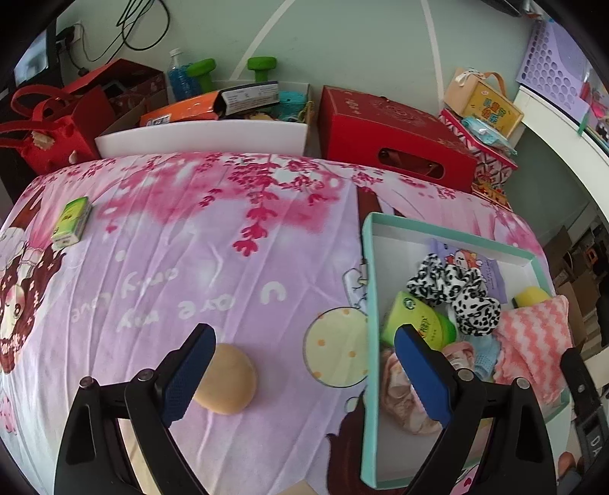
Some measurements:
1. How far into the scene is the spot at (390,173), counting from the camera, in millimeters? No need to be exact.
Relative to the camera, the spot at (390,173) sits at a depth of 318 mm.
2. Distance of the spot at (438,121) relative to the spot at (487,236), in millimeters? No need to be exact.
The spot at (487,236) and the spot at (438,121) sit about 410 mm from each other.
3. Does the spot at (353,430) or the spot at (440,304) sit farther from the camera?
As for the spot at (353,430) and the spot at (440,304), the farther away is the spot at (440,304).
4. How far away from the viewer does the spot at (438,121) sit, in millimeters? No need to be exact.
In this image, the depth of the spot at (438,121) is roughly 472 mm.
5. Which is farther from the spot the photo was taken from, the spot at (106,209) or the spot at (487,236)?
In this photo, of the spot at (106,209) and the spot at (487,236), the more distant one is the spot at (487,236).
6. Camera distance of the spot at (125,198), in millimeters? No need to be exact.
The distance from the camera to the spot at (125,198) comes out to 225 mm.
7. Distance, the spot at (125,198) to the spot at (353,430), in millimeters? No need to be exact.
Measured point to point, the spot at (125,198) and the spot at (353,430) are 342 mm apart.
